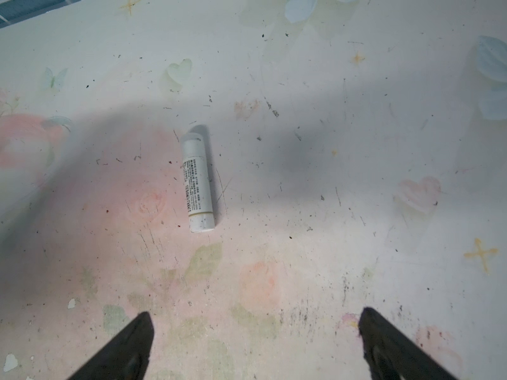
Input: From the camera, how far is the white glue stick in mm?
Output: ~219 millimeters
Input: So is the white glue stick left of the fingers, or right of them?
Output: left
Input: How much higher or lower than the tool line is the white glue stick, as seen by the wrist camera in mm?
Output: 16 millimeters up
